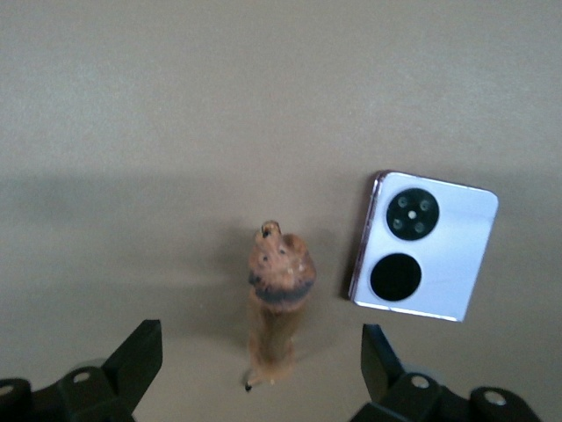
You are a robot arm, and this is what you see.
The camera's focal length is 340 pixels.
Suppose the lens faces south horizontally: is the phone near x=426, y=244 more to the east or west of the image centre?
West
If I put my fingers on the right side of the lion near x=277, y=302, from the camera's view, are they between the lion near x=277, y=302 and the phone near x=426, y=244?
Yes
